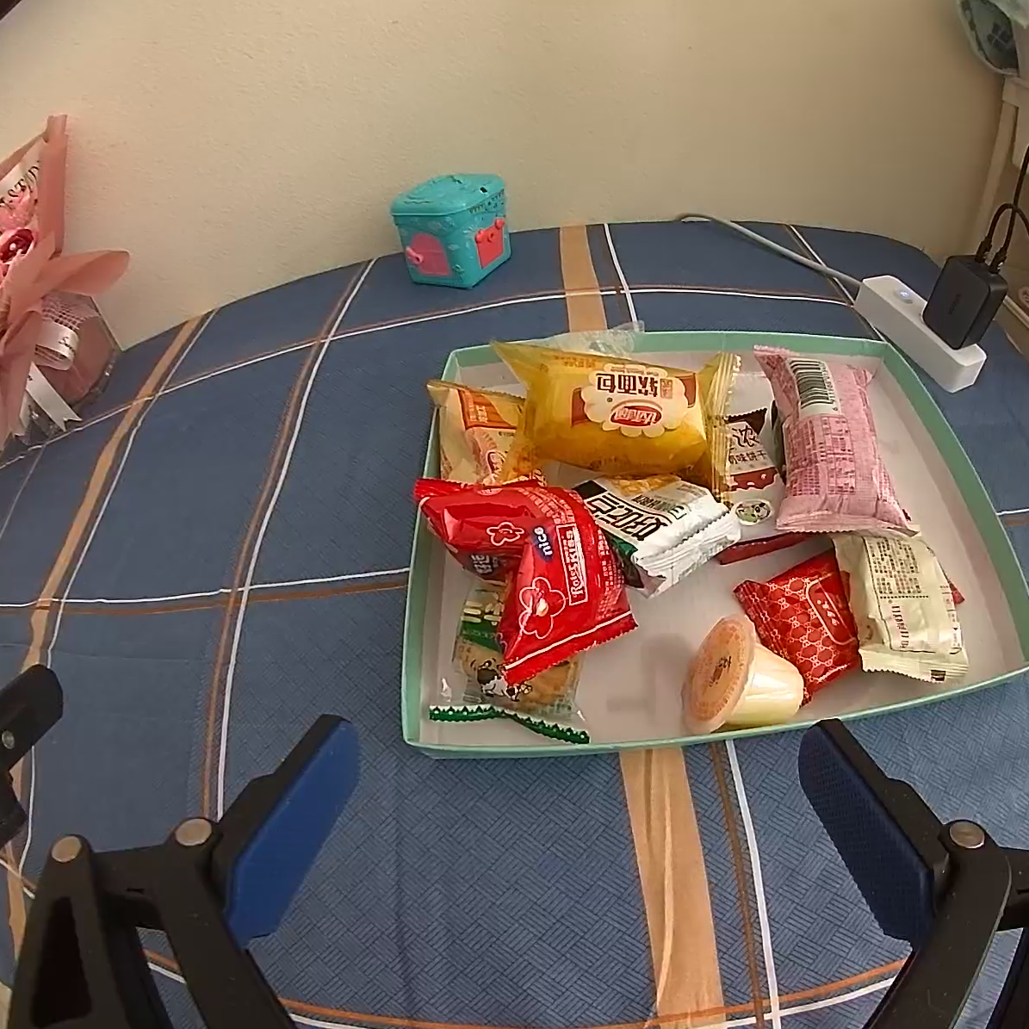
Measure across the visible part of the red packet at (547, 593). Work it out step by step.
True size ≈ 6.6 cm
Edges: (494, 486), (577, 652)
Apparent size = √((577 - 494)² + (652 - 486)²) = 186 px
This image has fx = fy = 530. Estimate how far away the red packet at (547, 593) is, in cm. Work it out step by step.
Distance from the camera = focal length × true size / apparent size = 530 × 6.6 / 186 = 18.8 cm
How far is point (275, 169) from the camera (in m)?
0.342
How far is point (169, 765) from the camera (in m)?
0.199
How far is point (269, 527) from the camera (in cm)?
27.4
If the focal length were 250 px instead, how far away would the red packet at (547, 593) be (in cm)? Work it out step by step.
Distance from the camera = focal length × true size / apparent size = 250 × 6.6 / 186 = 8.9 cm
